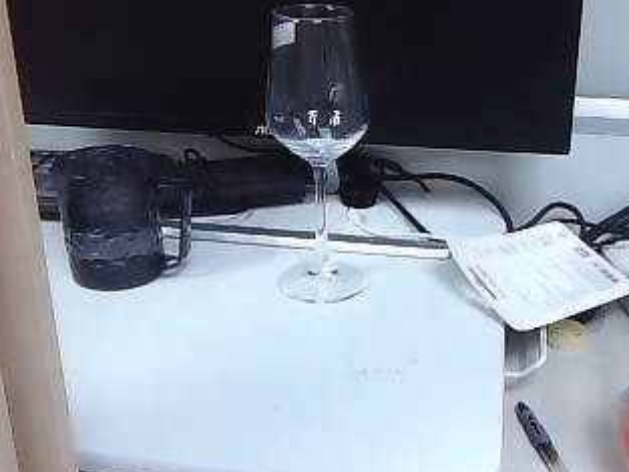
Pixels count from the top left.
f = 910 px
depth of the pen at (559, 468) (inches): 24.4
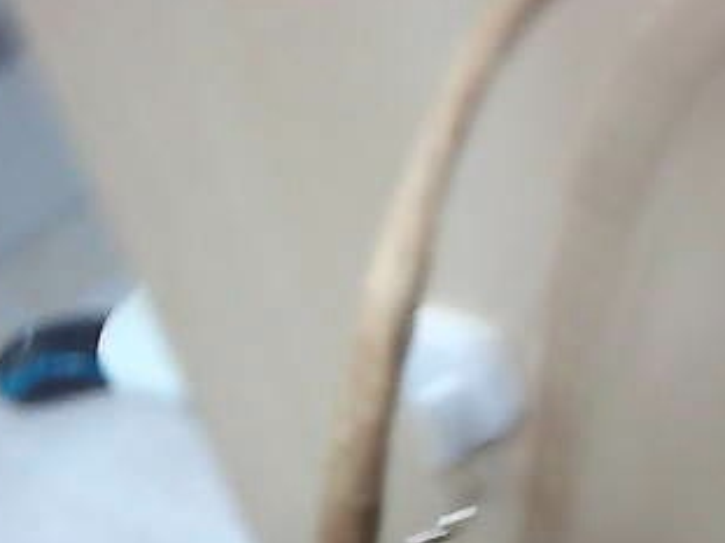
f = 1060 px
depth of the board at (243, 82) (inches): 7.7
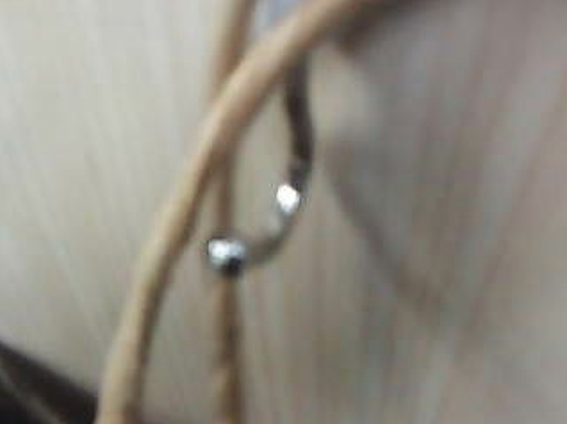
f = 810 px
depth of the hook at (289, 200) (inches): 3.0
